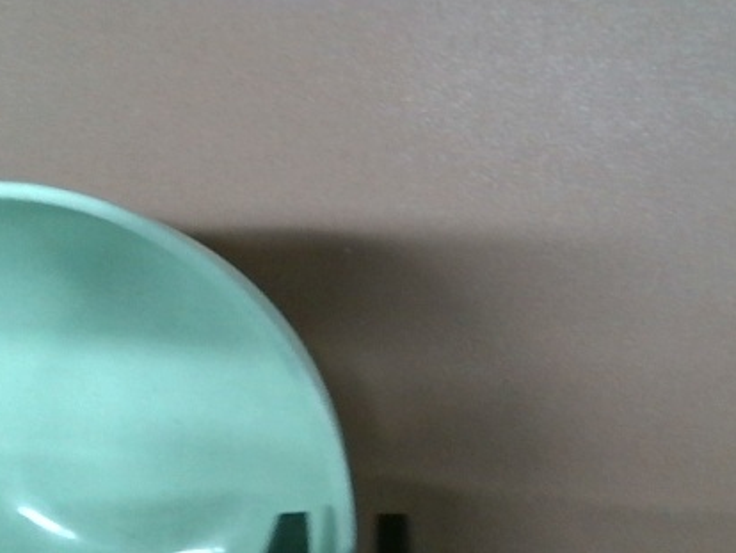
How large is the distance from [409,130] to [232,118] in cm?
4.4

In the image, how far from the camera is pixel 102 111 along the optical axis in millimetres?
175

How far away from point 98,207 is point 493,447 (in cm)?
11.1

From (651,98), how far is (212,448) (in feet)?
0.453

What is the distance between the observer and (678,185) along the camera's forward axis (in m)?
0.161

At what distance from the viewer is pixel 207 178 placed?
17.4 centimetres

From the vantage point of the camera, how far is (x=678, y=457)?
0.559 ft

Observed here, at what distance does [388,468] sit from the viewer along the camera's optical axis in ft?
0.593

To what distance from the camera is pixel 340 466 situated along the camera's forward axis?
0.483 ft

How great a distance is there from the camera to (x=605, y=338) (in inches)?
6.62

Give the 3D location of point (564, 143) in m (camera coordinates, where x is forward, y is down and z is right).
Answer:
(0.162, -0.032, 0.047)

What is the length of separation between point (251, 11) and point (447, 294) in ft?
0.271

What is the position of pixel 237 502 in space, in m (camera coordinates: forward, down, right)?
(0.179, 0.059, -0.034)

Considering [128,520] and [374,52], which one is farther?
[128,520]

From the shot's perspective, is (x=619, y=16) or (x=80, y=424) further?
(x=80, y=424)

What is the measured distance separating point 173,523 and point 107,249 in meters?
0.076

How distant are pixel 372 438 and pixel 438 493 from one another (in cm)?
2.3

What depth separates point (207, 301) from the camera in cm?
16.9

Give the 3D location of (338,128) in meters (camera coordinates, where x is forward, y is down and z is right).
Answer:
(0.168, -0.036, -0.007)

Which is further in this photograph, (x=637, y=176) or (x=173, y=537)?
(x=173, y=537)

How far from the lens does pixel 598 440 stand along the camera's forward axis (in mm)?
172
